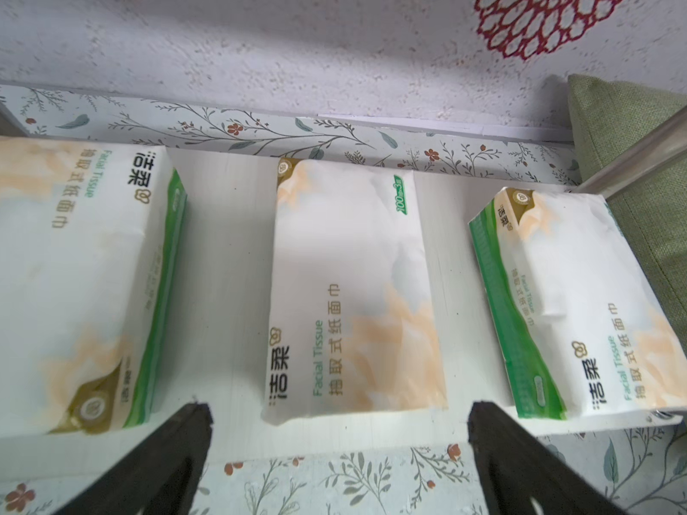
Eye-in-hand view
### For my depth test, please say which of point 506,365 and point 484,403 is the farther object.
point 506,365

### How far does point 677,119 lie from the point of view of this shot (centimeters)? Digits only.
19.6

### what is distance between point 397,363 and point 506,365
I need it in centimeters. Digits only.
10.5

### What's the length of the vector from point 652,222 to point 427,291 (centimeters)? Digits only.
30.2

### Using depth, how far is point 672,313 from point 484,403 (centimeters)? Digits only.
32.1

